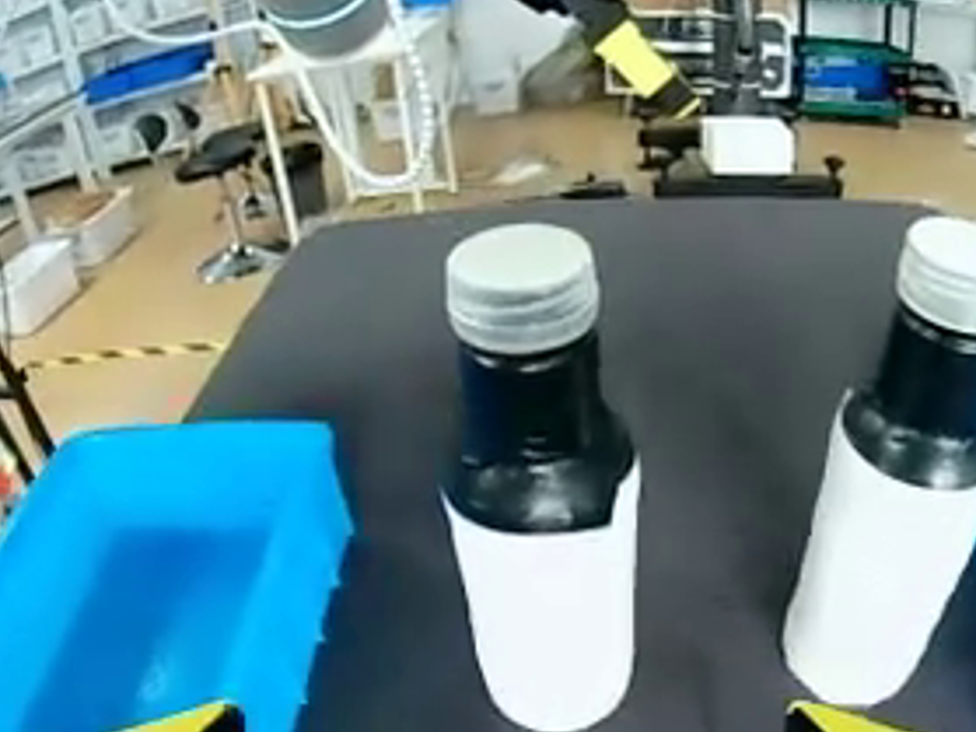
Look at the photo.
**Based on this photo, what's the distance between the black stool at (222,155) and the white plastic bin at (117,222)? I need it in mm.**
Roughly 933 mm.

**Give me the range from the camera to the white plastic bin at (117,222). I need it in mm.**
Roughly 2770 mm.

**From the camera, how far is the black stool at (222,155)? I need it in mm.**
Roughly 2249 mm.

